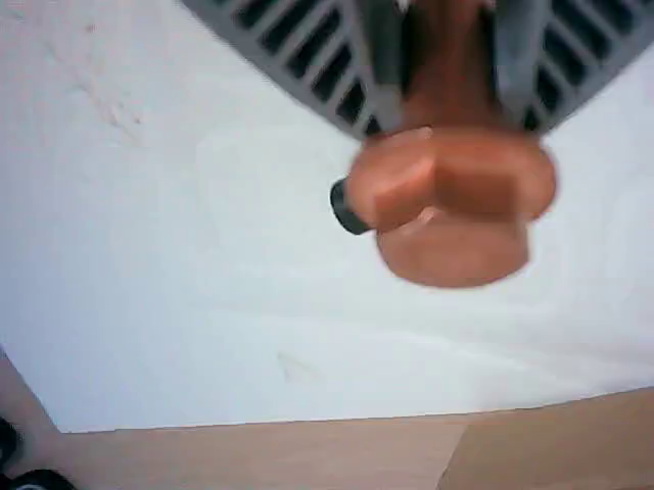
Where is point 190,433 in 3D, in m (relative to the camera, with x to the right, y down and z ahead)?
(-0.089, 0.124, 0.305)

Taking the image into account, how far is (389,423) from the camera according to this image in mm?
302

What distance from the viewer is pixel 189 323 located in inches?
11.68

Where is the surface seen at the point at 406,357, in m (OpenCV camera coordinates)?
(0.051, 0.073, 0.298)

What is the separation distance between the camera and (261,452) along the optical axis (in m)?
0.305

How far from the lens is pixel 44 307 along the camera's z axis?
0.291 metres

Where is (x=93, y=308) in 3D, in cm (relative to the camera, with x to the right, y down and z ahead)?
(-14.8, 4.0, 29.4)

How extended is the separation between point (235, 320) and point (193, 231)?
6.2 centimetres

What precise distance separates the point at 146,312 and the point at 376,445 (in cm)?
17.2

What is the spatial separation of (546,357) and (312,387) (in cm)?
15.3

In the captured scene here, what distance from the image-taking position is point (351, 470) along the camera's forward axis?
30.4 centimetres

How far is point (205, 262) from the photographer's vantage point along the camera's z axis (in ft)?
0.942

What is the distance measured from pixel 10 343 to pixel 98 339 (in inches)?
2.17

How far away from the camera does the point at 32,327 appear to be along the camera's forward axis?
0.293m

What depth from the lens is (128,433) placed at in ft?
1.001

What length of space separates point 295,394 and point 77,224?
0.174 m

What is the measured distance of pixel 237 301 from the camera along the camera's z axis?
291 millimetres

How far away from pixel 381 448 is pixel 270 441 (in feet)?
0.240
